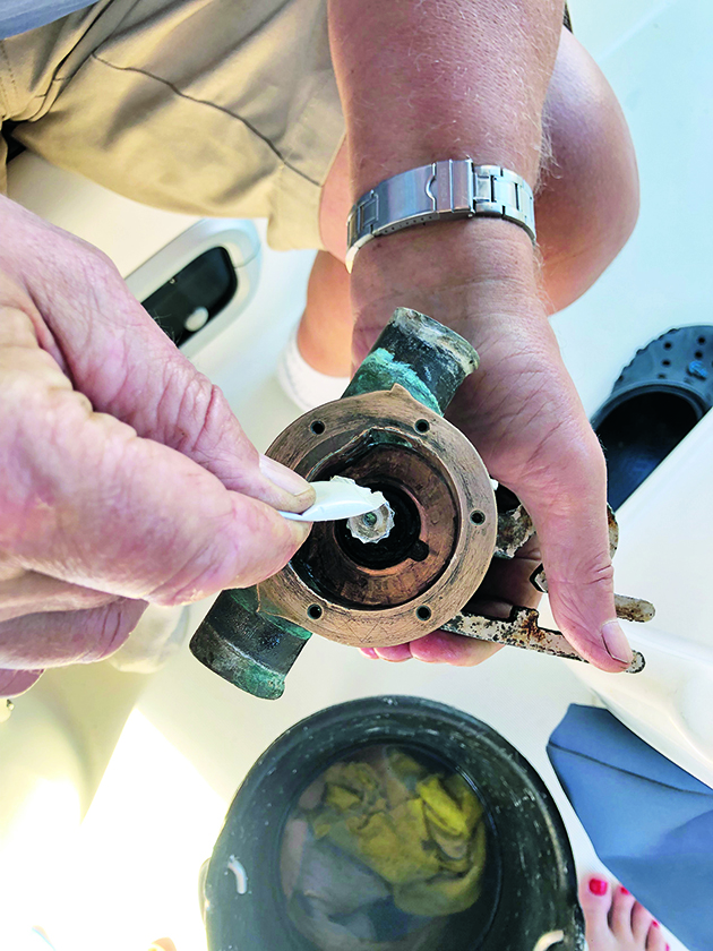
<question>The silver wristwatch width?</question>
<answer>2.1 centimetres.</answer>
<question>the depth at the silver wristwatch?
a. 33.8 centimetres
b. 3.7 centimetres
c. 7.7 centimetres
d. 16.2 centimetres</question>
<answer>a</answer>
